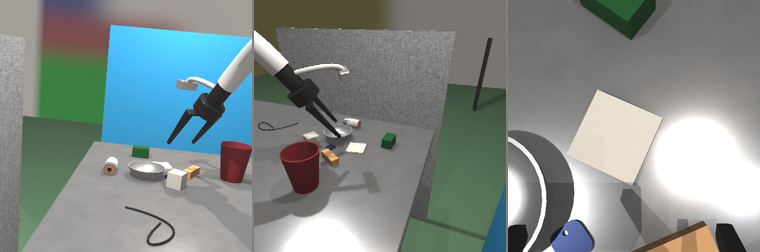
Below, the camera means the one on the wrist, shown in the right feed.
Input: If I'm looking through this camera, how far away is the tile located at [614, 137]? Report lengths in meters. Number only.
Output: 0.232
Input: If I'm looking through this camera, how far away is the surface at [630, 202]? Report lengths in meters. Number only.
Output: 0.230
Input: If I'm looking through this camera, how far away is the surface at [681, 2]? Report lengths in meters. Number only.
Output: 0.252
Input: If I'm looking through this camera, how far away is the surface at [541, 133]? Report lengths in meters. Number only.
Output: 0.244
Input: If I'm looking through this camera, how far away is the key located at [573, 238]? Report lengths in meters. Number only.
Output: 0.227
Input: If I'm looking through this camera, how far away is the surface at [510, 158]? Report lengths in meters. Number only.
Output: 0.234
